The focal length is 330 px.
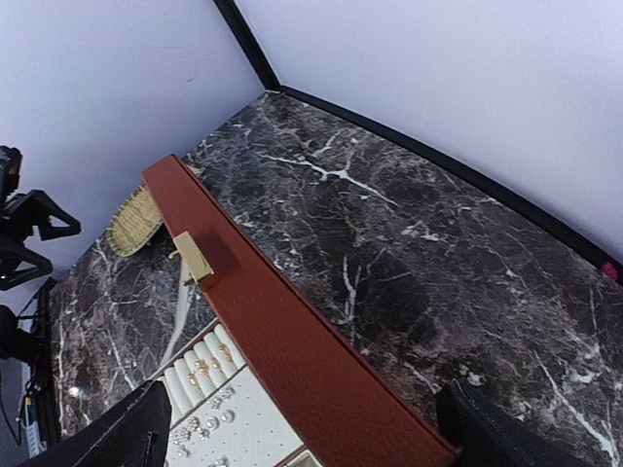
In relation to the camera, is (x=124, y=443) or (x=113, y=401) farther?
(x=113, y=401)

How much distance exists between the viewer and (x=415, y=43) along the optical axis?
31.5 cm

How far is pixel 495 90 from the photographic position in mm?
272

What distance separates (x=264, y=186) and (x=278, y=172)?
0.031m

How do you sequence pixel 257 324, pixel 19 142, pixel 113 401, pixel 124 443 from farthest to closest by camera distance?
1. pixel 19 142
2. pixel 113 401
3. pixel 257 324
4. pixel 124 443

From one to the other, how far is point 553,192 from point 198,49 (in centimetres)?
67.9

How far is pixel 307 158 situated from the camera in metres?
0.501

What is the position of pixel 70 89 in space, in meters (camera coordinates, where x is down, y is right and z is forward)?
(-0.282, -0.453, 0.501)

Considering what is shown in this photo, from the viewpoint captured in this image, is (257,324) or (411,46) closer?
(257,324)

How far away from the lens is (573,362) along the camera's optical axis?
0.703 ft

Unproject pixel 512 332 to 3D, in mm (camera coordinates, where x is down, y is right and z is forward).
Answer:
(90, 193, 257)

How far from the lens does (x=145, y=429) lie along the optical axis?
0.077 m

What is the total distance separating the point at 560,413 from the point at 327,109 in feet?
1.904

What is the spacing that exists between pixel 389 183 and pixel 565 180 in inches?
8.43

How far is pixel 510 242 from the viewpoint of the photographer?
30.4 centimetres

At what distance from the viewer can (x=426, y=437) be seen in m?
0.078

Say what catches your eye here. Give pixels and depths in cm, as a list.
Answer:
- brass clasp (193, 258): 13.0 cm

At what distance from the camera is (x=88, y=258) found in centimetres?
62.0
